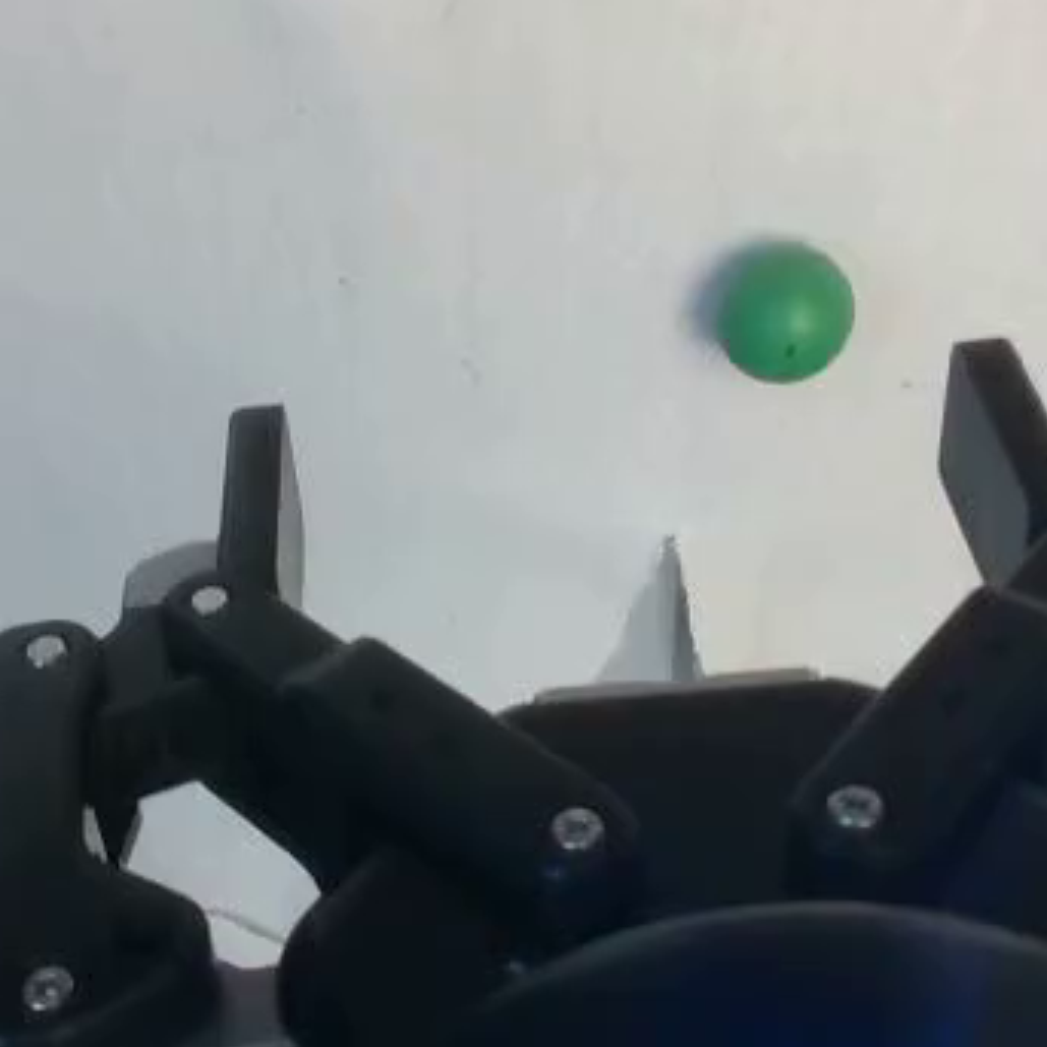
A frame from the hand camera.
(1) Is the green ball at pixel (792, 303) too wide for gripper fingers that max out at 8 centimeters? Format: JSON
Solution: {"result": false}
(2) Toward which side of the image, left or right, must the green ball at pixel (792, 303) move to be horizontally centred? Format: JSON
Solution: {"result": "left"}
